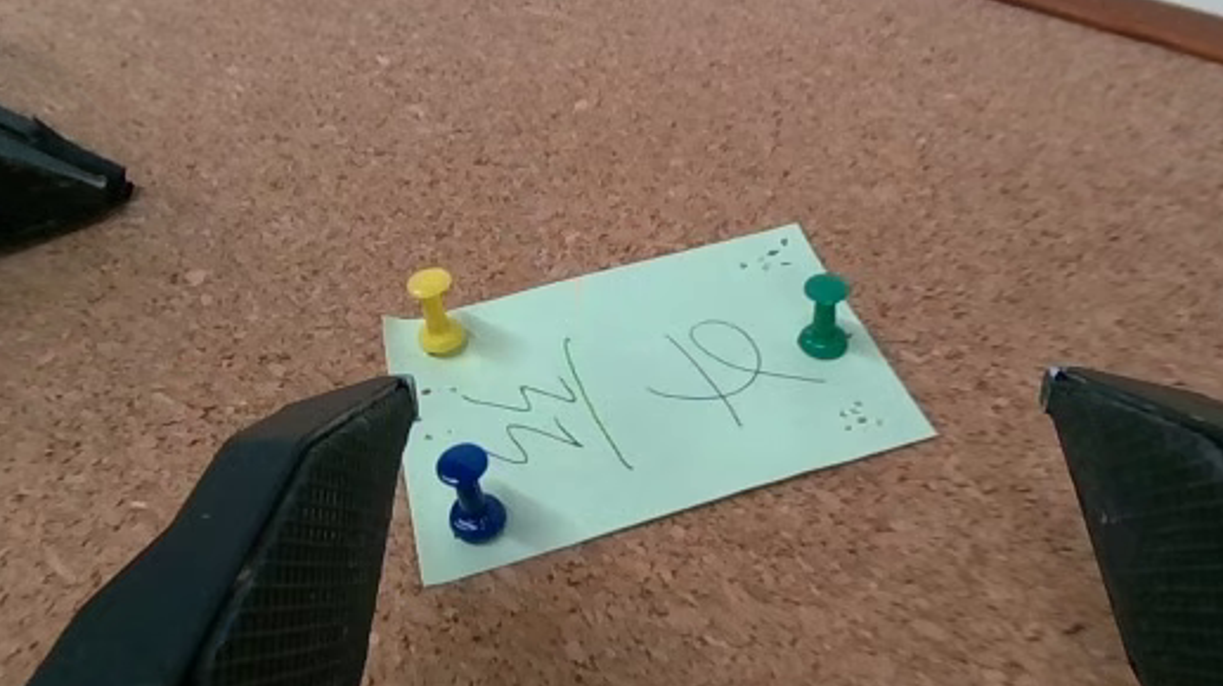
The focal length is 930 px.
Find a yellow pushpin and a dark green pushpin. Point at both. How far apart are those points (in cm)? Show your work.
Yellow pushpin: at (436, 308), depth ≈ 14.6 cm
Dark green pushpin: at (824, 313), depth ≈ 14.1 cm
Difference across the image ≈ 6.0 cm
Depth difference = 14.6 − 14.1 = 0.5 cm
Straight-line distance = √(difference across the image² + depth difference²) = √(6.0² + 0.5²) = 6.0 cm
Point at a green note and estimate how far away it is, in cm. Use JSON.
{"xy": [658, 400], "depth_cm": 14.1}
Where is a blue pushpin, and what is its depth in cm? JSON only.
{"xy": [464, 490], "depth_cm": 12.0}
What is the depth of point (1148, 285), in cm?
15.5
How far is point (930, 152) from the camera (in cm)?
18.4
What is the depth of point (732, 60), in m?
0.211
